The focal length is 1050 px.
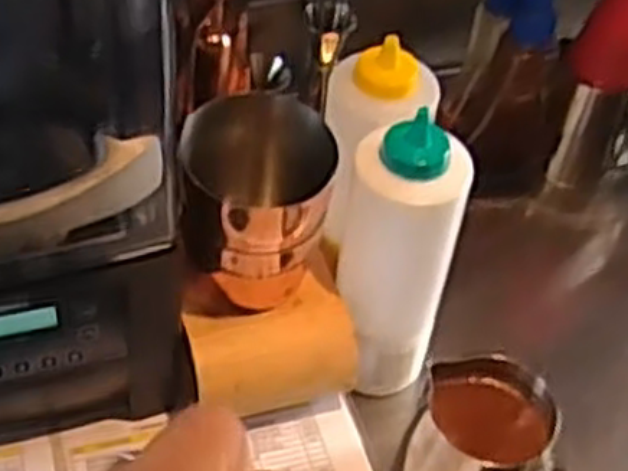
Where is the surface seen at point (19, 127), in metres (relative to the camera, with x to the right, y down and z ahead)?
(-0.197, -0.072, 0.691)

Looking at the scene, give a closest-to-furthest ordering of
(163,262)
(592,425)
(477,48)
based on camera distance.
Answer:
(163,262) < (592,425) < (477,48)

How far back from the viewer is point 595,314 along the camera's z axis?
2.787ft

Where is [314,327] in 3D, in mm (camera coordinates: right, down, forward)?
(0, 58, 664)

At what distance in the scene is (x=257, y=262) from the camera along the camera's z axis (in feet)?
2.089

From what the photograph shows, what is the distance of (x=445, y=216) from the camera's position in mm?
625

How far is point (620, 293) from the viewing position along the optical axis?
2.859 feet

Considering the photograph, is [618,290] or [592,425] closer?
[592,425]

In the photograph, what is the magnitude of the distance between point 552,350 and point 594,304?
7.0cm

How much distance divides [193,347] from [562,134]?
41.8 cm

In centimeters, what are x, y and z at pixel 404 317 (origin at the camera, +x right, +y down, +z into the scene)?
(5.8, 5.4, 69.2)

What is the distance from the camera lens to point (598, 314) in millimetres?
849

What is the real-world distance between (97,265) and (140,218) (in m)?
0.037

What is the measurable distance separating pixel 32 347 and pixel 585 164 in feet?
1.717

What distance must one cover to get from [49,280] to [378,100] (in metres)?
0.231

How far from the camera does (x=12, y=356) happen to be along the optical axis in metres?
0.600

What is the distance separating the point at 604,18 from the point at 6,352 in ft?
1.653

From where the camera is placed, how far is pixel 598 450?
73.5cm

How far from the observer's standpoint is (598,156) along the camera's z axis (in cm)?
91.2

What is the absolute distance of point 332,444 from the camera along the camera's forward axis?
2.266ft

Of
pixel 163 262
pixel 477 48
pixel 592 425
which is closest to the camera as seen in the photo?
pixel 163 262
